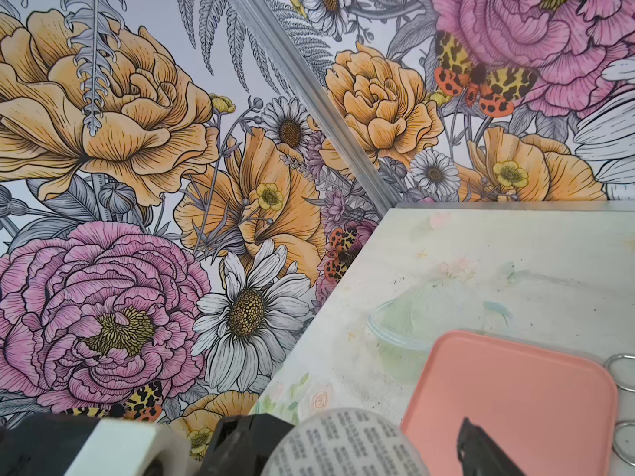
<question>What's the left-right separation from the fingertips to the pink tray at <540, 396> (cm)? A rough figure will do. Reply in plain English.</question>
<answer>To line the gripper up with the pink tray at <540, 396>, it needs to move 22 centimetres to the right.</answer>
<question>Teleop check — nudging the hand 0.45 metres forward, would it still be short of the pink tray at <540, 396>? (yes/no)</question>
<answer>No.</answer>
